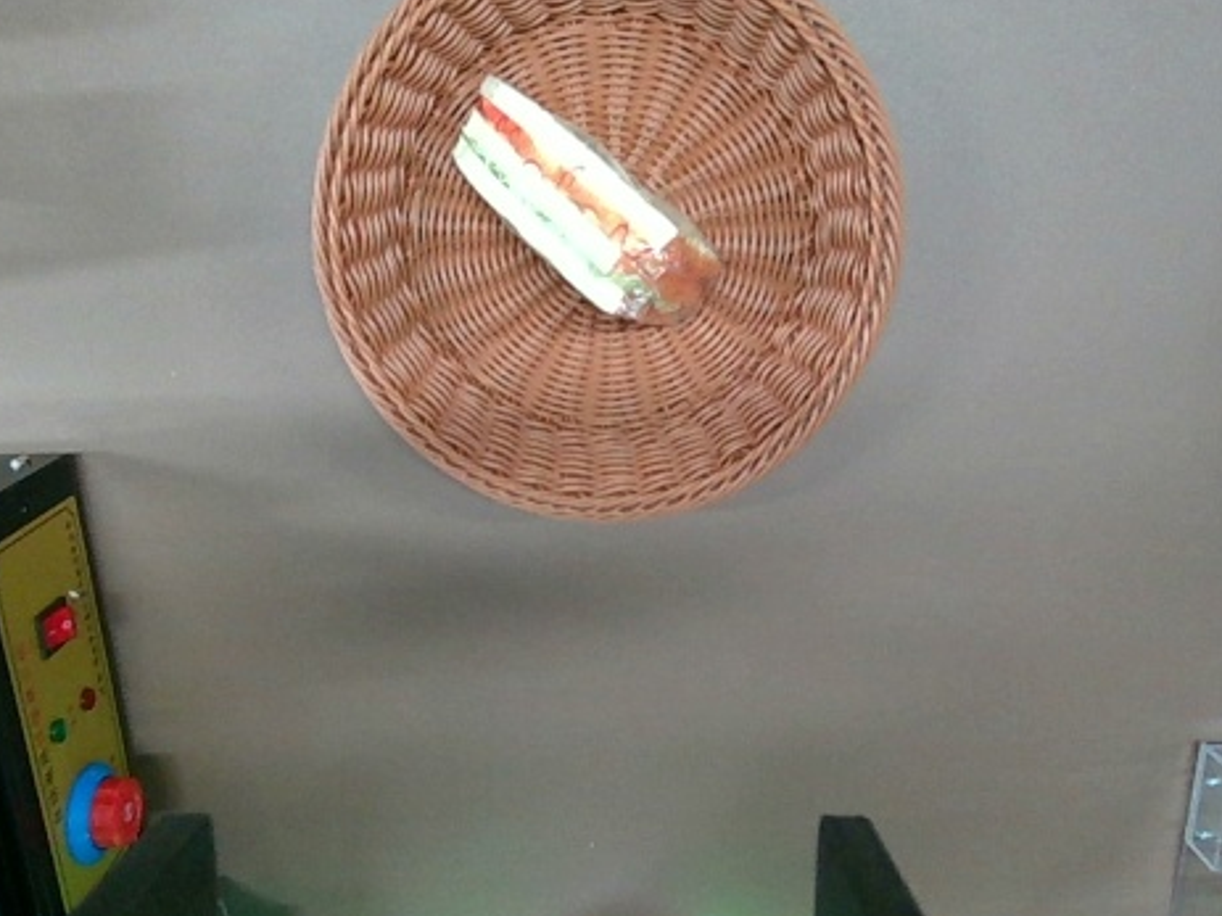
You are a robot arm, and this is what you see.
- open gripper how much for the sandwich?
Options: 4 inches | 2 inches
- 2 inches
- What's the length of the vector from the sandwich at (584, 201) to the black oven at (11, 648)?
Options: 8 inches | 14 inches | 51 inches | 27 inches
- 14 inches
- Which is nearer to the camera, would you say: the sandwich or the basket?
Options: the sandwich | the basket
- the sandwich
